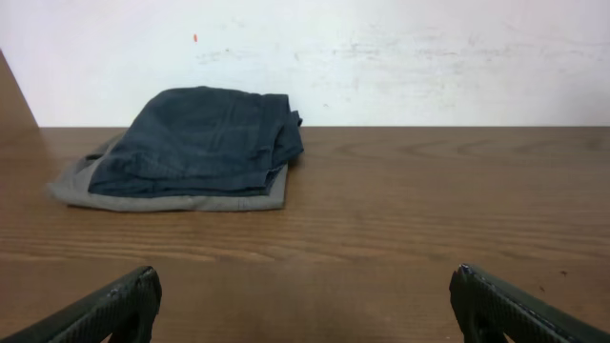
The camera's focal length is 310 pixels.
distance from camera to the plain white wall @ (382, 57)	21.3 inches
the point at (1, 221) / the plain white wall @ (382, 57) distance	23.4 inches
the point at (235, 295) vs the point at (185, 113) farther	The point at (185, 113)
estimated depth of the point at (20, 55)	22.0 inches
the point at (236, 270) depth value	12.3 inches
the point at (507, 35) distance from lens	20.6 inches
the point at (1, 221) camera depth	14.9 inches
